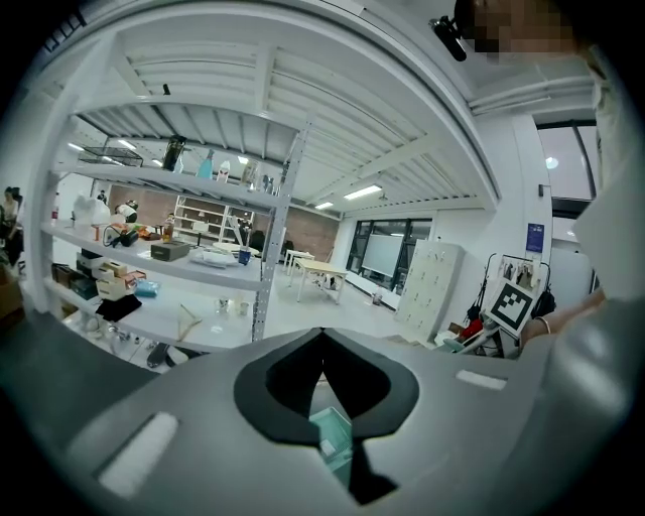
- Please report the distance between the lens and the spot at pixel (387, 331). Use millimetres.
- 2538 mm.
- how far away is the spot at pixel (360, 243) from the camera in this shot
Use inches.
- 210.3 in.
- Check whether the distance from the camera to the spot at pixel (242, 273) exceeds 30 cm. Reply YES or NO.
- YES.
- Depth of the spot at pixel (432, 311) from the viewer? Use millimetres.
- 2349 mm.
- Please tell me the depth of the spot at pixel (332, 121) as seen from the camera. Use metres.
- 1.630 m.
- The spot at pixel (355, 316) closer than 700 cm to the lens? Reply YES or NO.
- YES.
